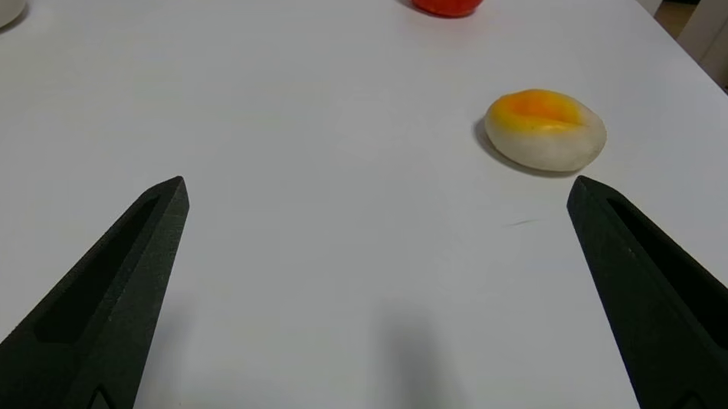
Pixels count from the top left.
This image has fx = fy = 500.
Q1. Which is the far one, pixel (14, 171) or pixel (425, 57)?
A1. Pixel (425, 57) is further.

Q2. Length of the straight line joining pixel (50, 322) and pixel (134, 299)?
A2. I'd say 1.6 centimeters.

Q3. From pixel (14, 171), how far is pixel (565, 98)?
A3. approx 34.2 centimeters

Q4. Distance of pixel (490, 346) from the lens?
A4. Looks like 22.4 centimeters.

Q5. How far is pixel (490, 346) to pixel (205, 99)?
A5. Straight line: 25.0 centimeters.

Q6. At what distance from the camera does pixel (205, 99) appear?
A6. The depth is 34.8 centimeters.

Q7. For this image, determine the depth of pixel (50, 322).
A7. Roughly 8.1 centimeters from the viewpoint.

